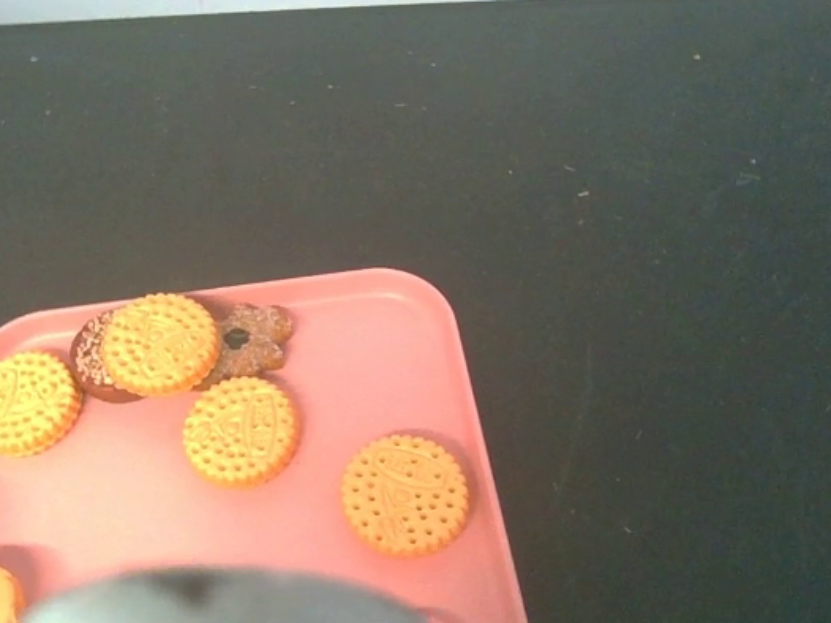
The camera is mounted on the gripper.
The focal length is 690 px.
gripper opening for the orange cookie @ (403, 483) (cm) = 5
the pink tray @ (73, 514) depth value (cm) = 27
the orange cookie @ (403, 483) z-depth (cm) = 25
